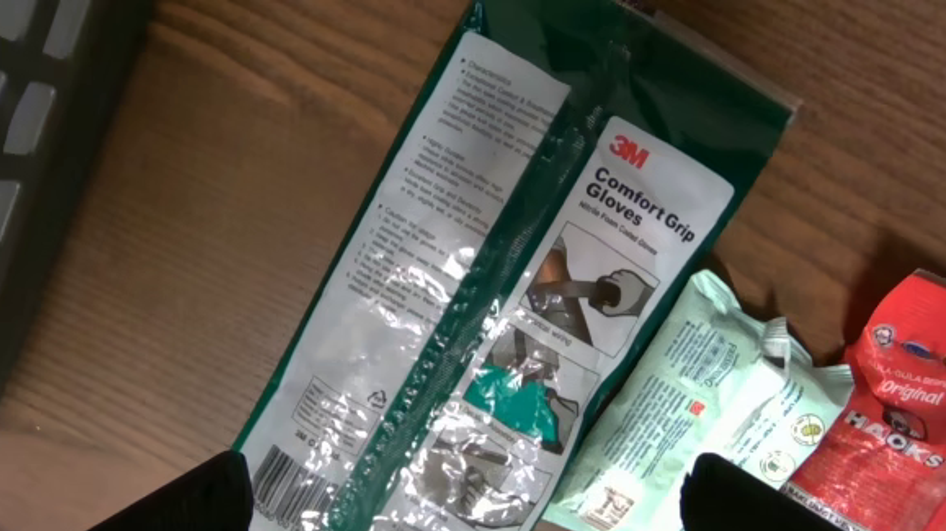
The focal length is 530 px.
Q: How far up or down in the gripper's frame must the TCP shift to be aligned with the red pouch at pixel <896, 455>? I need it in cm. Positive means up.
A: -7.4
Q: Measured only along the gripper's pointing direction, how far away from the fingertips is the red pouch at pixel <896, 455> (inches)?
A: 3.4
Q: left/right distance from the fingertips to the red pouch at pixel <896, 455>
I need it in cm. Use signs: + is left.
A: -17.0
